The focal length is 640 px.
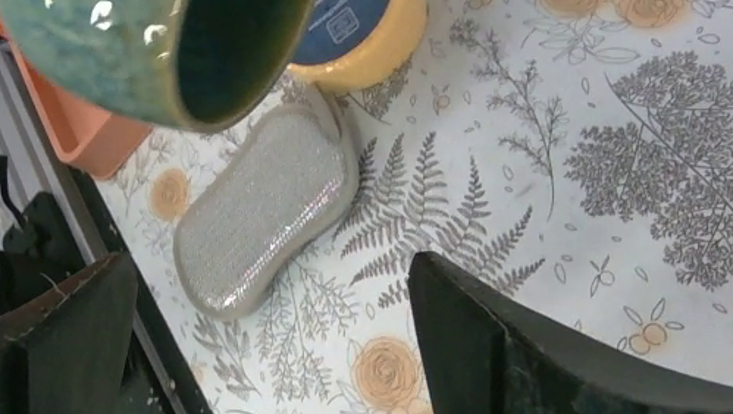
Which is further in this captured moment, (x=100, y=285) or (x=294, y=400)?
(x=294, y=400)

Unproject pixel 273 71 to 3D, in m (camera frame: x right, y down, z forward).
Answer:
(-0.035, -0.051, 0.235)

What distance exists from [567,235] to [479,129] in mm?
76

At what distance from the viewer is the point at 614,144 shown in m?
0.34

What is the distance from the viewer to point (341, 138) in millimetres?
388

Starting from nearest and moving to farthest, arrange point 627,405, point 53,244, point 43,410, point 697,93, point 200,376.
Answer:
point 627,405 < point 43,410 < point 697,93 < point 200,376 < point 53,244

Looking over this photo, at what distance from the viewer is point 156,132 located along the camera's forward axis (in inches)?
19.19

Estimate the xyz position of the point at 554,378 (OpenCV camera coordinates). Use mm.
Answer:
(22, 20, 81)

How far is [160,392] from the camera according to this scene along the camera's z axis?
432mm

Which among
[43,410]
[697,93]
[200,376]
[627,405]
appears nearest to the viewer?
[627,405]

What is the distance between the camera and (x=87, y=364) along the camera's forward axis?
0.364ft

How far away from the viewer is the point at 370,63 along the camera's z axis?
0.38 meters

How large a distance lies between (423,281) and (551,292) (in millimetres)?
207

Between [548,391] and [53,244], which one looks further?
[53,244]

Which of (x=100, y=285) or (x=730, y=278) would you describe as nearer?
(x=100, y=285)

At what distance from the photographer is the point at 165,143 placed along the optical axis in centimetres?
48.0

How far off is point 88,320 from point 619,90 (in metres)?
0.30

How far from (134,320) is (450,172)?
25.6 cm

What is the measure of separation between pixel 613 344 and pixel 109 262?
0.844ft

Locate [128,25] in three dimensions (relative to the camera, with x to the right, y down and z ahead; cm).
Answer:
(-6.6, -5.1, 16.8)

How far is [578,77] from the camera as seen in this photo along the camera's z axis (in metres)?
0.35

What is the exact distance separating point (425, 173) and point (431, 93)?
0.164 feet

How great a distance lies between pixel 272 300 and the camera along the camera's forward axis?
1.331 ft
